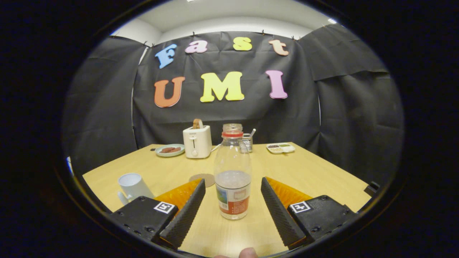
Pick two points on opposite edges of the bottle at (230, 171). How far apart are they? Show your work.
Real size ≈ 5.9 cm
Opposite edges: (214, 171), (251, 171)
Size in the image = 251 - 214 = 37 px
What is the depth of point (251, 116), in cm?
85.5
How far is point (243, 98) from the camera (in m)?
0.850
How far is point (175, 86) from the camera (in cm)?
86.8
